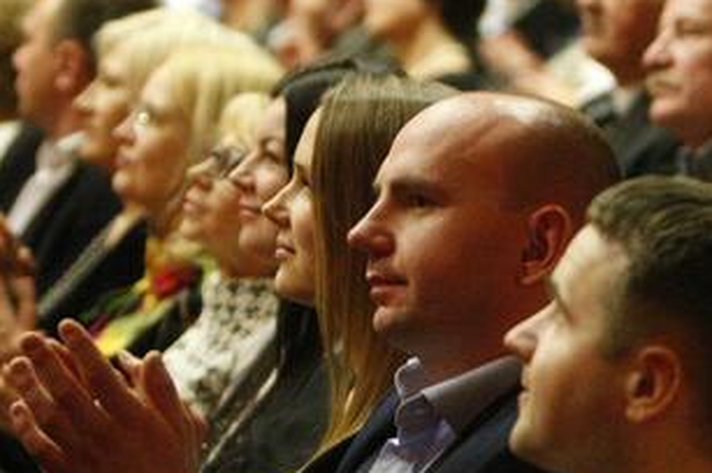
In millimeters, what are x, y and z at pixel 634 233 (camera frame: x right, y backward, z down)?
(233, -4019, -3)

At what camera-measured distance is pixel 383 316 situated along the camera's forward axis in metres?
4.91

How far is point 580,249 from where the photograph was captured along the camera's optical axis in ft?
13.5

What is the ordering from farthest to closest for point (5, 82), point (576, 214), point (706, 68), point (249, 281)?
point (5, 82) → point (706, 68) → point (249, 281) → point (576, 214)

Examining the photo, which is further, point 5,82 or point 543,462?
point 5,82

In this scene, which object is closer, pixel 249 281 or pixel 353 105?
pixel 353 105

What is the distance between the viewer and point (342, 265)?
5.66 m

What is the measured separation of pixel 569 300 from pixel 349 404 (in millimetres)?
1598

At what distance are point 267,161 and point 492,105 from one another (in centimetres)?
173

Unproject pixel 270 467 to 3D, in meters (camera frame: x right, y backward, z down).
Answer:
(-0.11, -6.42, 0.31)

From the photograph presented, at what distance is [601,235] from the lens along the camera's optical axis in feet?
13.4

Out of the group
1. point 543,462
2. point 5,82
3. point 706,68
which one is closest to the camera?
point 543,462

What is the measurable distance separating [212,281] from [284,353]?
86cm

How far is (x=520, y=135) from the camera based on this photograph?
4980 millimetres

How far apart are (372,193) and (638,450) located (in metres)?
1.68

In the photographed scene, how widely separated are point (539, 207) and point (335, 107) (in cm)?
85

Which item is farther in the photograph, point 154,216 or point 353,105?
point 154,216

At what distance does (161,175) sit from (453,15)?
315 centimetres

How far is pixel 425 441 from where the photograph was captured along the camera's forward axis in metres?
4.94

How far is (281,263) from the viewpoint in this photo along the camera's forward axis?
6.14m

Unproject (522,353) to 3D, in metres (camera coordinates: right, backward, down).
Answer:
(0.15, -4.21, 0.10)

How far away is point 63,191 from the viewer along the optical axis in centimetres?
951

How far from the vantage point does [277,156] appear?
6.70 m
